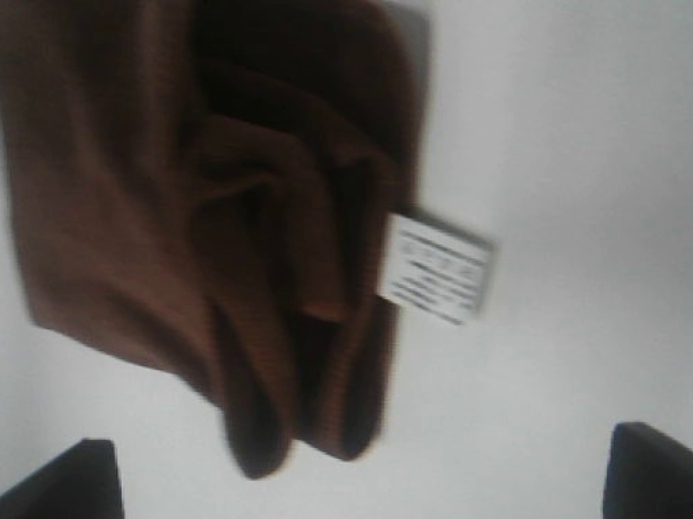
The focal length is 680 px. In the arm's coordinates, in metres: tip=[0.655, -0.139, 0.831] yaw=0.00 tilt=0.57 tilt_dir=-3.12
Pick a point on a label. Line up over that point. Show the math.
Label: at (435, 269)
Going straight down, the gripper lands at: (507, 332)
Error right in the image ≈ -0.017 m
Error up in the image ≈ 0.018 m
Image right, in the arm's axes = (cos(yaw), sin(yaw)) = (cos(0.00), sin(0.00)) = (1.000, 0.000)
Image up, in the arm's axes = (-sin(yaw), cos(yaw)) = (0.000, 1.000)
Move = error right × image right + error up × image up = -0.017 × (1.000, 0.000) + 0.018 × (0.000, 1.000) = (-0.017, 0.018) m
New position = tip + move = (0.655, -0.139) + (-0.017, 0.018) = (0.638, -0.121) m
Distance to move = √((-0.017)² + 0.018²) = 0.025 m
Lined up already (within 0.02 m)? 0.025 ≥ 0.02, so no
